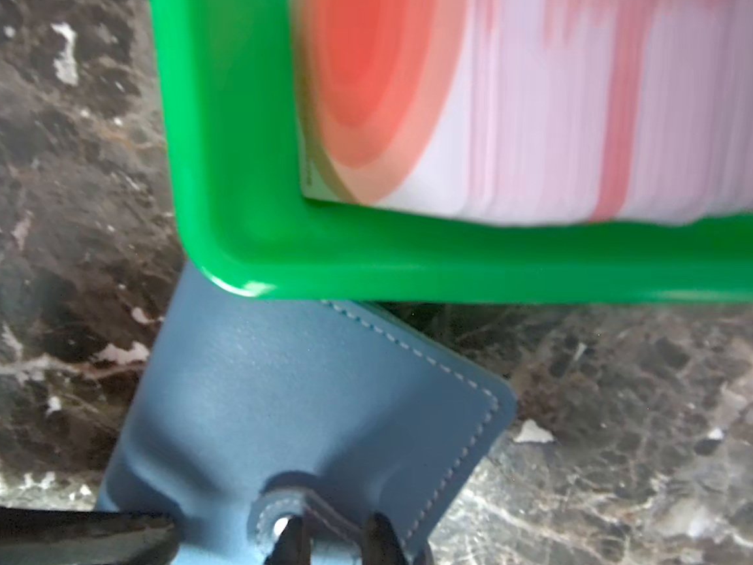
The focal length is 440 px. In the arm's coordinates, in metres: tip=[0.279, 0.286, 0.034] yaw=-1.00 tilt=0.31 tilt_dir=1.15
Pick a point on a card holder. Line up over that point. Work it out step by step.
Card holder: at (301, 397)
Going straight down, the gripper lands at: (335, 531)
Error right in the picture ≈ -0.009 m
Error up in the picture ≈ 0.027 m
Picture right, in the arm's axes = (cos(yaw), sin(yaw)) = (cos(-1.00), sin(-1.00)) = (0.540, -0.841)
Picture up, in the arm's axes = (-sin(yaw), cos(yaw)) = (0.841, 0.540)
Move = error right × picture right + error up × picture up = -0.009 × (0.540, -0.841) + 0.027 × (0.841, 0.540) = (0.018, 0.022) m
Target = tip + move = (0.279, 0.286) + (0.018, 0.022) = (0.297, 0.308) m
Length of the move = √(0.018² + 0.022²) = 0.028 m
Lined up to begin with (within 0.02 m)? 0.028 ≥ 0.02, so no
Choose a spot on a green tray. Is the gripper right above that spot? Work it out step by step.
Green tray: at (226, 86)
Going straight down, the gripper lands at: (335, 531)
Error right in the picture ≈ -0.015 m
Error up in the picture ≈ 0.082 m
Picture right, in the arm's axes = (cos(yaw), sin(yaw)) = (cos(-1.00), sin(-1.00)) = (0.540, -0.841)
Picture up, in the arm's axes = (-sin(yaw), cos(yaw)) = (0.841, 0.540)
Move = error right × picture right + error up × picture up = -0.015 × (0.540, -0.841) + 0.082 × (0.841, 0.540) = (0.061, 0.057) m
Target = tip + move = (0.279, 0.286) + (0.061, 0.057) = (0.340, 0.343) m
Length of the move = √(0.061² + 0.057²) = 0.083 m
Lined up (within 0.02 m)? 0.083 ≥ 0.02, so no
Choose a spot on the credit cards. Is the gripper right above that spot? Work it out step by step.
Credit cards: at (593, 51)
Going straight down, the gripper lands at: (335, 531)
Error right in the picture ≈ 0.031 m
Error up in the picture ≈ 0.082 m
Picture right, in the arm's axes = (cos(yaw), sin(yaw)) = (cos(-1.00), sin(-1.00)) = (0.540, -0.841)
Picture up, in the arm's axes = (-sin(yaw), cos(yaw)) = (0.841, 0.540)
Move = error right × picture right + error up × picture up = 0.031 × (0.540, -0.841) + 0.082 × (0.841, 0.540) = (0.086, 0.018) m
Target = tip + move = (0.279, 0.286) + (0.086, 0.018) = (0.365, 0.304) m
Length of the move = √(0.086² + 0.018²) = 0.088 m
Lined up (within 0.02 m)? 0.088 ≥ 0.02, so no
